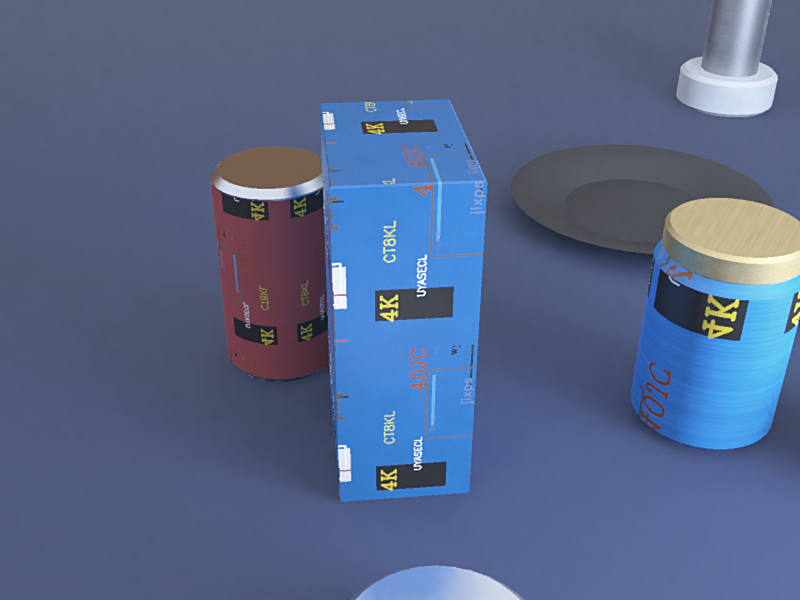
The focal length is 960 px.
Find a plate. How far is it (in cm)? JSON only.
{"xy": [622, 191], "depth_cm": 77.6}
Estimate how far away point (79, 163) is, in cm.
82.7
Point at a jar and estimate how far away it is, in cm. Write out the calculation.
Location: (718, 323)
Edges: (700, 448), (740, 200)
Size in the image = sqrt((740 - 700)^2 + (448 - 200)^2) = 251 px
Actual size ≈ 13.0 cm
Depth = focal length * actual size / size in the image = 960 * 13.0 / 251 = 49.7 cm
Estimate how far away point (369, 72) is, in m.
1.046
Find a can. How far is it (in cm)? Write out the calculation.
Location: (272, 261)
Edges: (264, 147), (277, 381)
Size in the image = sqrt((277 - 264)^2 + (381 - 147)^2) = 234 px
Actual size ≈ 13.2 cm
Depth = focal length * actual size / size in the image = 960 * 13.2 / 234 = 54.2 cm
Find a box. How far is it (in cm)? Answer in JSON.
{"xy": [402, 295], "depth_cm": 41.3}
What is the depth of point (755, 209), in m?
0.490
